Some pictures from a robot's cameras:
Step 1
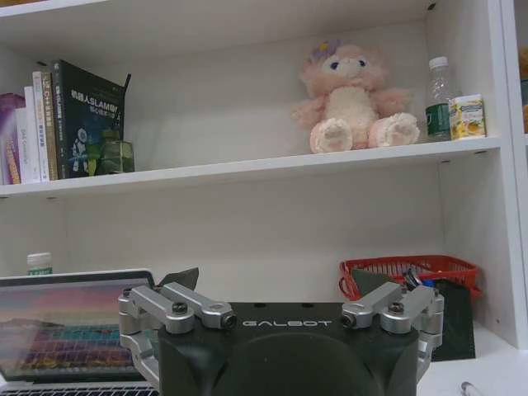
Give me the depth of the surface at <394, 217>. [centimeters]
Maybe 77.0 cm.

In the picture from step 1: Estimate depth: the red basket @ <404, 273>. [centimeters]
I'd estimate 57.5 cm.

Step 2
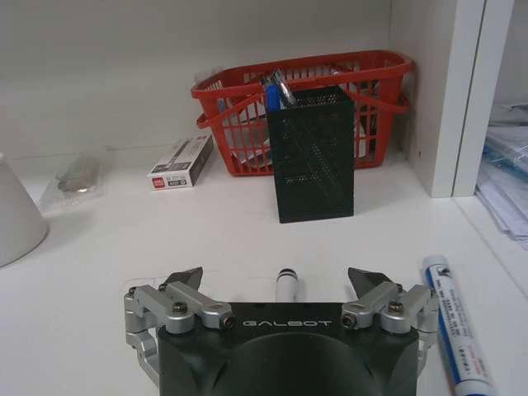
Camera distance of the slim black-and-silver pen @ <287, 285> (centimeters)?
Somewhere near 22.6 cm.

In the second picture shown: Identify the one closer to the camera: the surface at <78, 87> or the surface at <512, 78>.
The surface at <512, 78> is closest.

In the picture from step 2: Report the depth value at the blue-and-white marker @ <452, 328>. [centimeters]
Estimated at 17.6 cm.

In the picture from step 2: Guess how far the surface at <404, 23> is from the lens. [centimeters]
38.0 cm or so.

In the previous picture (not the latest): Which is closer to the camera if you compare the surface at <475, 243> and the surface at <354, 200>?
The surface at <475, 243> is in front.

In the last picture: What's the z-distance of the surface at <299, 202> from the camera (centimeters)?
Depth: 30.3 cm.

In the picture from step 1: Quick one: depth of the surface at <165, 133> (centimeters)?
Around 83.8 cm.

